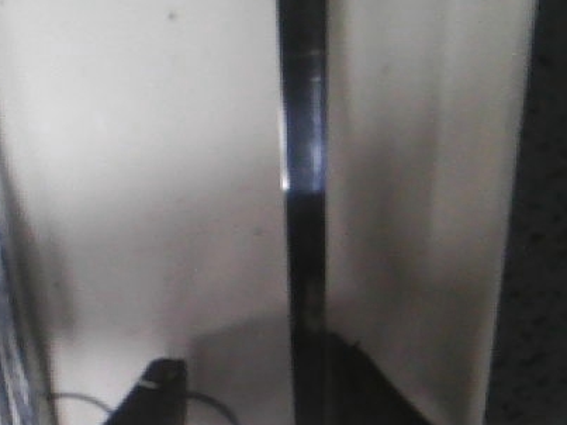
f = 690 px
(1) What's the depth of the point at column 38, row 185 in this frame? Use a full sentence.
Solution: Relative to the camera, the point at column 38, row 185 sits at a depth of 11.3 cm.
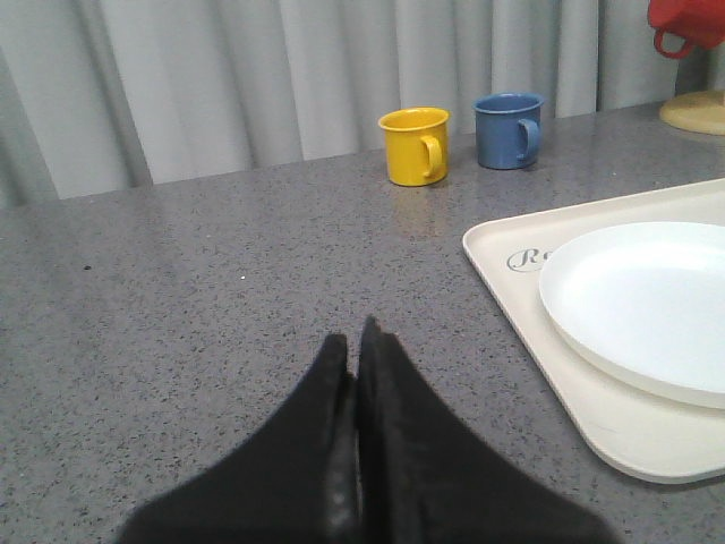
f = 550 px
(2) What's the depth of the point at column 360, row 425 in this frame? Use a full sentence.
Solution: Relative to the camera, the point at column 360, row 425 sits at a depth of 10.8 cm.
